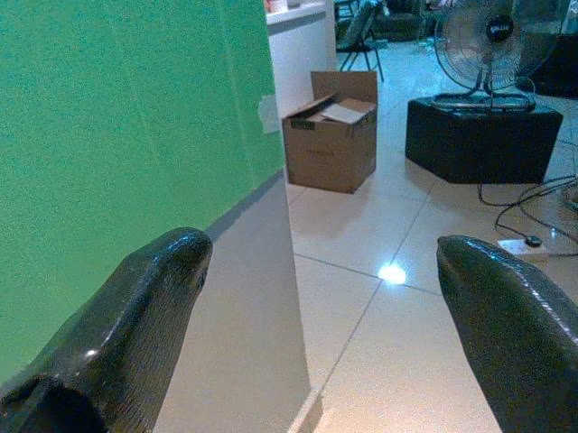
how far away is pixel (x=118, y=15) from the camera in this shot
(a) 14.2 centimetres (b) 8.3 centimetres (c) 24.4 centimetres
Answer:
(c) 24.4 centimetres
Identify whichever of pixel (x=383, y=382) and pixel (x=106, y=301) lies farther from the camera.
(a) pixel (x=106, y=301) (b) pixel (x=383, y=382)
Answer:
(b) pixel (x=383, y=382)
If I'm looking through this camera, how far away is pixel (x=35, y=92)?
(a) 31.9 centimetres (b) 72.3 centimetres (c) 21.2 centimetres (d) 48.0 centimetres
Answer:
(c) 21.2 centimetres
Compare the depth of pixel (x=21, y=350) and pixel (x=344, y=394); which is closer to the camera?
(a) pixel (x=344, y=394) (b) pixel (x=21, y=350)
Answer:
(b) pixel (x=21, y=350)
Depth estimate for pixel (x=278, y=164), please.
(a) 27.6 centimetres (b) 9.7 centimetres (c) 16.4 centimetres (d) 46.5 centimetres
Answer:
(d) 46.5 centimetres
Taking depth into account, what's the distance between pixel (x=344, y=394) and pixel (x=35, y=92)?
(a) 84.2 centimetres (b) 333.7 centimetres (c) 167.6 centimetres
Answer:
(a) 84.2 centimetres
